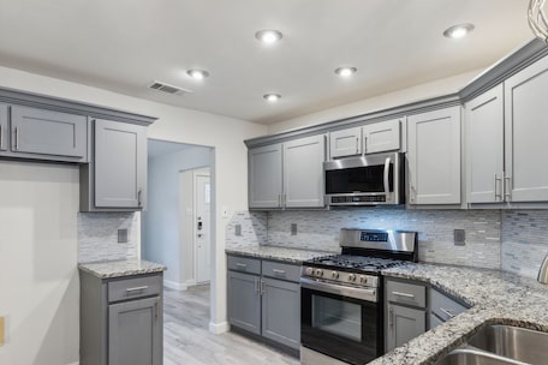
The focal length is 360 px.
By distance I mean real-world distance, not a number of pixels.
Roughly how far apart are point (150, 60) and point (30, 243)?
67.3 inches

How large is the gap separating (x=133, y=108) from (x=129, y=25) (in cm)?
136

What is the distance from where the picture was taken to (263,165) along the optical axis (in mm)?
4115

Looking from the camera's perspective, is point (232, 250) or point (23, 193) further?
point (232, 250)

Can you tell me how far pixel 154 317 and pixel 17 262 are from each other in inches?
44.2

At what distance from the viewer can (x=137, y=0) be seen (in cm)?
194

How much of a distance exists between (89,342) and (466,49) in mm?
3553

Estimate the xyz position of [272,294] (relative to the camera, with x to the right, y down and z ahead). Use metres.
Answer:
(-0.01, 1.12, 3.44)

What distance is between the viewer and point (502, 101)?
2148 mm

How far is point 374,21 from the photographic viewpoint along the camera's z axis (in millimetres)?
2104

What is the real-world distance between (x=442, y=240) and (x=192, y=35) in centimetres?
246

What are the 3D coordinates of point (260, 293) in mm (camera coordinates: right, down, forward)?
(-137, 1141, 3563)

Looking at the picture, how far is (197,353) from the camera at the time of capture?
11.0 ft

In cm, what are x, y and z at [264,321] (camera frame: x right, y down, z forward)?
(-9, 140, 349)

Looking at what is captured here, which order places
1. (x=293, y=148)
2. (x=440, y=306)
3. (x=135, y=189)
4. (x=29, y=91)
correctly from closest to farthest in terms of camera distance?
1. (x=440, y=306)
2. (x=29, y=91)
3. (x=135, y=189)
4. (x=293, y=148)

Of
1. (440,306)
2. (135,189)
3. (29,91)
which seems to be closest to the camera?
(440,306)

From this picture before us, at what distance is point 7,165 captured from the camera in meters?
2.78

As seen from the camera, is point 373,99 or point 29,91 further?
point 373,99

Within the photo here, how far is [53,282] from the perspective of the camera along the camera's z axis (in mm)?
2897

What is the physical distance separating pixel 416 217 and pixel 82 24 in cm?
283

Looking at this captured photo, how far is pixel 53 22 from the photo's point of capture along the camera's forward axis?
7.04 ft

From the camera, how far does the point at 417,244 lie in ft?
10.0
